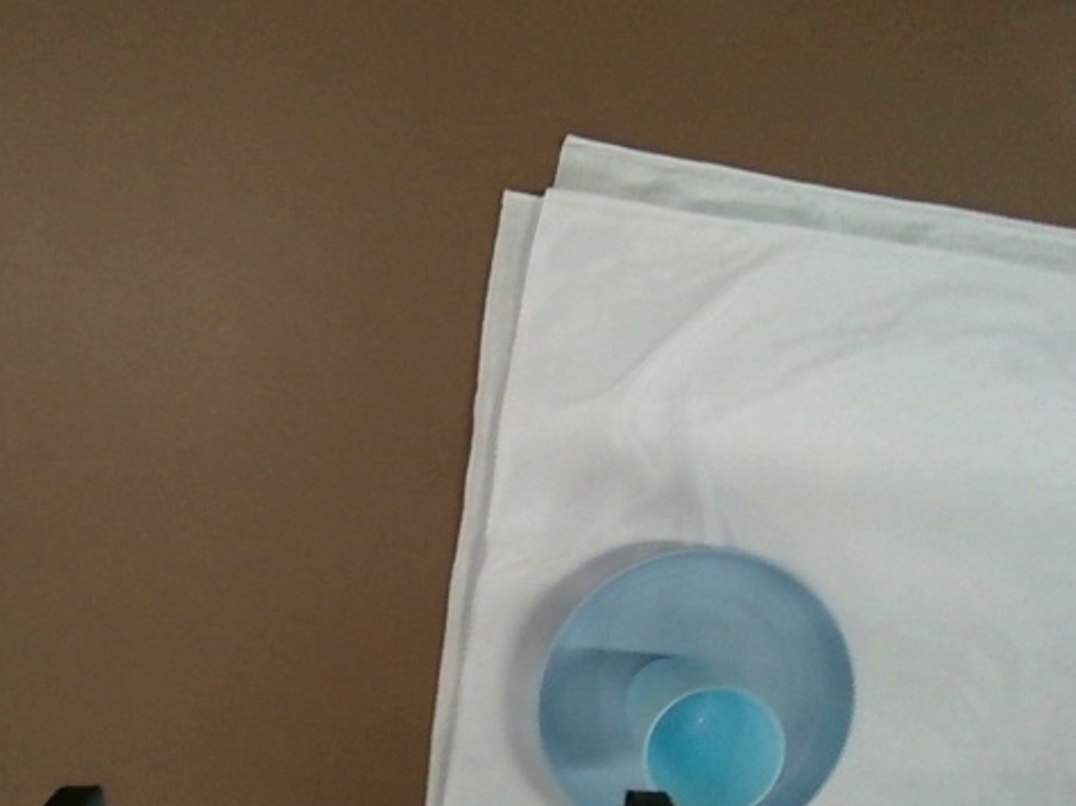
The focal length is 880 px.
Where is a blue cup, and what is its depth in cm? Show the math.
Location: (696, 675)
Edge pixels: (545, 674), (850, 718)
Span in pixels = √((850 - 545)² + (718 - 674)²) = 308 px
True span ≈ 19.8 cm
Depth = focal length × true span / span in pixels = 880 × 19.8 / 308 = 56.6 cm
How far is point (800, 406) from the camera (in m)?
0.534
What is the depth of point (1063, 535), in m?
0.552
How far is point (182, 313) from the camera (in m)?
0.510
